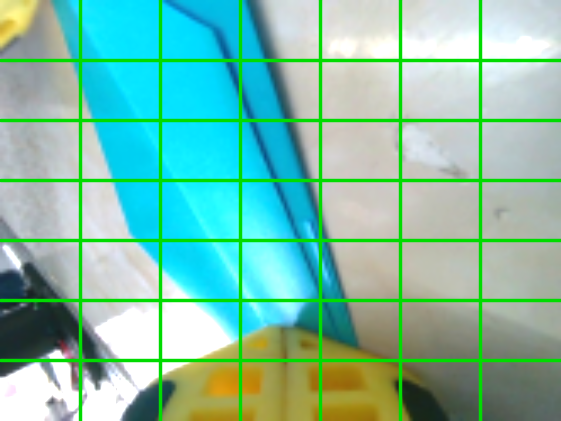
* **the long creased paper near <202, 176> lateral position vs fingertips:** Left by 2.1 centimeters.
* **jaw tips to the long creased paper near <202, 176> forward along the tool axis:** 1.6 centimeters.
